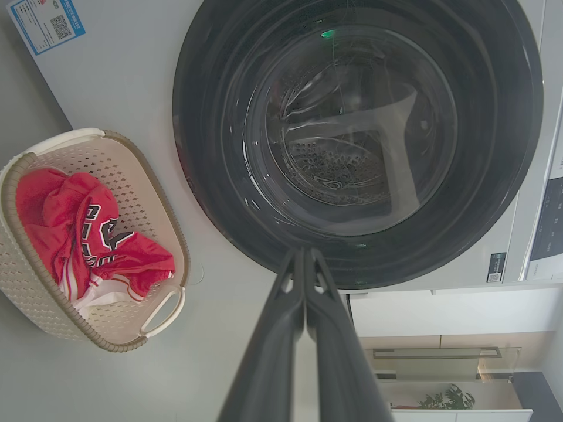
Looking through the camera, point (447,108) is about 35.6 cm away.
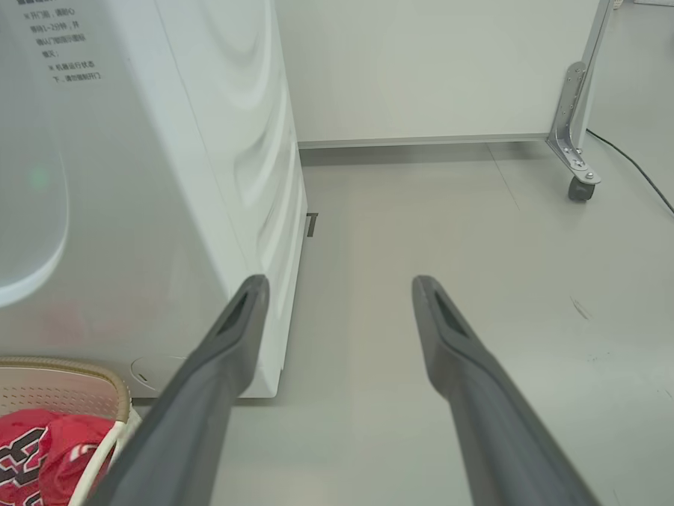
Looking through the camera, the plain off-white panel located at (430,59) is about 76.2 cm away.
